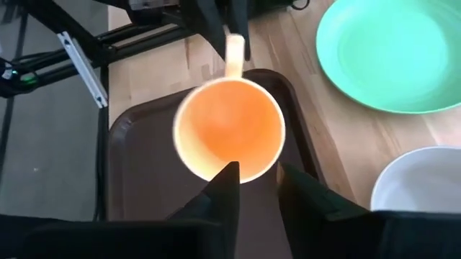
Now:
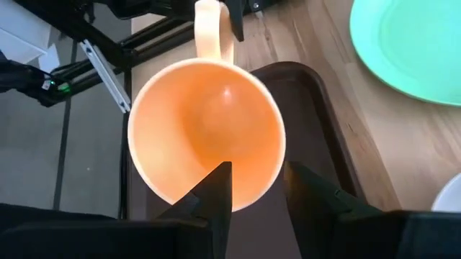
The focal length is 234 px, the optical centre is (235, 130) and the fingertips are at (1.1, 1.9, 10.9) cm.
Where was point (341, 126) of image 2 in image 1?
[308, 127]
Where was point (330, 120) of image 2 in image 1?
[300, 122]
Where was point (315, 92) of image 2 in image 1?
[288, 97]
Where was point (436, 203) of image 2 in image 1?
[374, 188]
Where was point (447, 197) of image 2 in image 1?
[382, 183]
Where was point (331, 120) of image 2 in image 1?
[301, 122]
